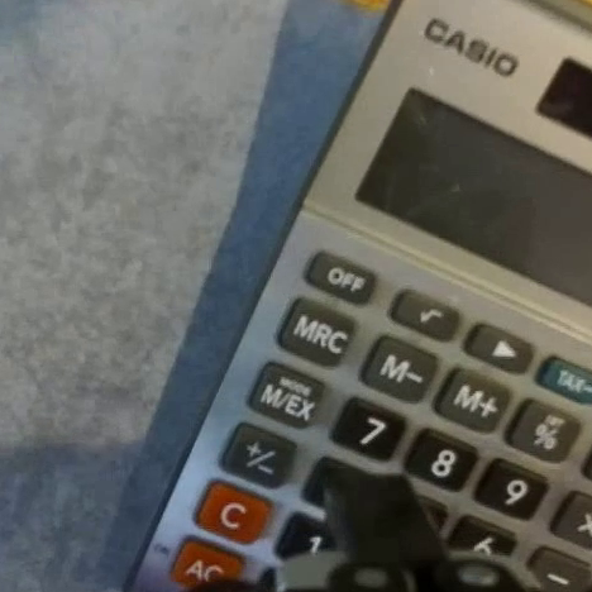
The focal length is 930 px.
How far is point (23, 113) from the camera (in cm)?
19.0
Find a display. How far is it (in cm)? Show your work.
Location: (463, 181)
Opposite edges: (539, 282), (590, 175)
Size in the image = √((590 − 539)² + (282 − 175)²) = 119 px
Physical size ≈ 2.2 cm
Distance from the camera = focal length × physical size ÷ size in the image = 930 × 2.2 ÷ 119 = 17.2 cm
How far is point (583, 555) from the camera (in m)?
0.207
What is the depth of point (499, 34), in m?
0.170
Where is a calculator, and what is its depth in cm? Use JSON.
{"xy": [581, 216], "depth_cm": 18.5}
